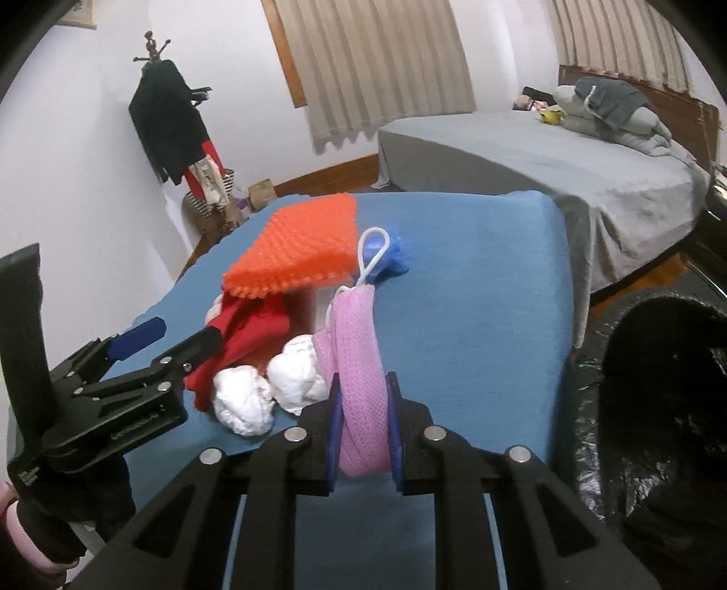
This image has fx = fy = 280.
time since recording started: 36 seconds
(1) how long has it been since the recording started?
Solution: 36 seconds
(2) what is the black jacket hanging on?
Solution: a coat rack by the wall
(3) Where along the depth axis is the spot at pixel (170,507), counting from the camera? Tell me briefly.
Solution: It's about 42 millimeters away.
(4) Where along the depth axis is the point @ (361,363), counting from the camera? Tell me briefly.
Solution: About 103 millimeters from the camera.
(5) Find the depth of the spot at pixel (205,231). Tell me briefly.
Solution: Roughly 1775 millimeters.
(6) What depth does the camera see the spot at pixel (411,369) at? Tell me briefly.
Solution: Maybe 207 millimeters.
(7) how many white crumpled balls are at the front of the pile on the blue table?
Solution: two white balls
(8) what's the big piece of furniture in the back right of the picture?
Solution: it's a bed with a grey sheet on it.
